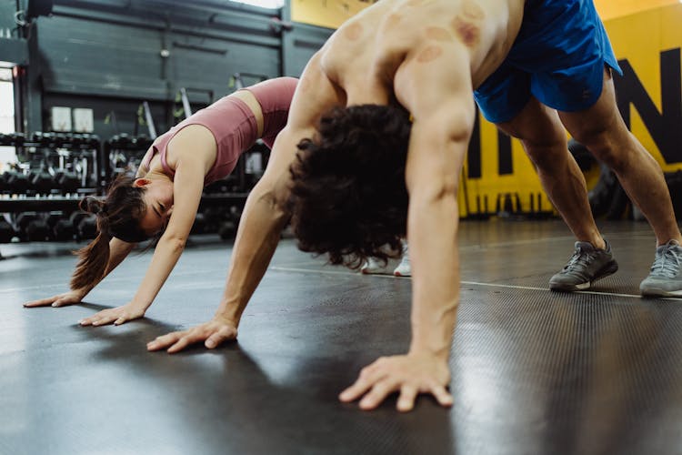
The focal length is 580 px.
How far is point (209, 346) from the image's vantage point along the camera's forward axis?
3.91ft

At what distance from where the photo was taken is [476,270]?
2.50 meters

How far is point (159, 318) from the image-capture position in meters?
1.60

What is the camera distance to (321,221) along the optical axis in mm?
975

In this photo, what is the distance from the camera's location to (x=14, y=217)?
6.08 m

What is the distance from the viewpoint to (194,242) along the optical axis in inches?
210

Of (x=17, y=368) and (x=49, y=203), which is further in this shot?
(x=49, y=203)

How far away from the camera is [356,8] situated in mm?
9164

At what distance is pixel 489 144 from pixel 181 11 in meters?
4.55

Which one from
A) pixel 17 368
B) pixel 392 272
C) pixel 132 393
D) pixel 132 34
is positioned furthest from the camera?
pixel 132 34

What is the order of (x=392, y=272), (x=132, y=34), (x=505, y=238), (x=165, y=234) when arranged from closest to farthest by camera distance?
(x=165, y=234), (x=392, y=272), (x=505, y=238), (x=132, y=34)

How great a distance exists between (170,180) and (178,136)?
164 mm

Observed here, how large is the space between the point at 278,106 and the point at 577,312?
4.53 ft

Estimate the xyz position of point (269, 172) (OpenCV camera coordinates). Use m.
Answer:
(-0.15, -0.11, 1.20)

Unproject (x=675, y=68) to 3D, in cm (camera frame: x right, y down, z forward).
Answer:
(370, -176, 641)

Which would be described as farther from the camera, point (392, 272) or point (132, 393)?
point (392, 272)

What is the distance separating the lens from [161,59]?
7.68 meters

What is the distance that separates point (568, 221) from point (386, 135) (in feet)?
3.86

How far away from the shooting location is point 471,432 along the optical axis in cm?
73

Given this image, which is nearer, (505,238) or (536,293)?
(536,293)

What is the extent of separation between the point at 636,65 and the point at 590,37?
615 centimetres

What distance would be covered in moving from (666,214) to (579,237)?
0.26 metres

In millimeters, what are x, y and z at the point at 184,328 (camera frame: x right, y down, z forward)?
(-394, 253, 1457)
